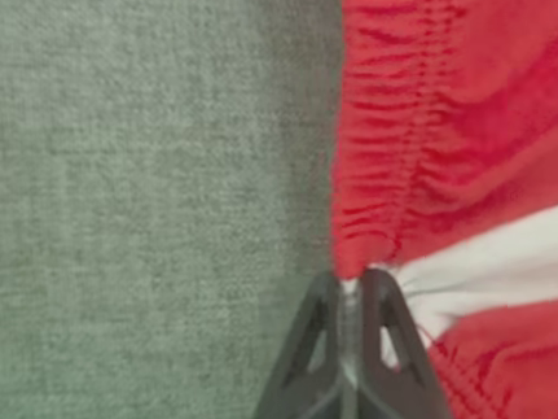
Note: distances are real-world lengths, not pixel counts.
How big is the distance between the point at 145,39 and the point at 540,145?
0.076m

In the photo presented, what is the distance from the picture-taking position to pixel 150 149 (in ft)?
0.352

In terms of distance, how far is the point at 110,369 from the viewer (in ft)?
0.327

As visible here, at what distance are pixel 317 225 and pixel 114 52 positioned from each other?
1.76 inches

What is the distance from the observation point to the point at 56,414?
0.096 meters

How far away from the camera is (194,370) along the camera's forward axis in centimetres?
10.4

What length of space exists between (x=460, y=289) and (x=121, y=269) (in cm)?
6.1

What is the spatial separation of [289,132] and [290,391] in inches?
2.02

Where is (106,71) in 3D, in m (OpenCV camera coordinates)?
(-0.028, -0.022, 0.108)

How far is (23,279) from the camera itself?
9.8 cm

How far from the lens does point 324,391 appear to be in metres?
0.080

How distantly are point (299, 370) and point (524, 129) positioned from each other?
2.73 inches

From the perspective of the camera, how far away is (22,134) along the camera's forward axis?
0.102 m

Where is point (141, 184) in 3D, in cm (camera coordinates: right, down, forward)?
(-2.2, -0.4, 10.6)

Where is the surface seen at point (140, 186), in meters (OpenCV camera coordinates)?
(-0.022, -0.004, 0.106)

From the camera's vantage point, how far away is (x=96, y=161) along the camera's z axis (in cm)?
10.4

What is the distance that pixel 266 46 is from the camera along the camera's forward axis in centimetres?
11.8
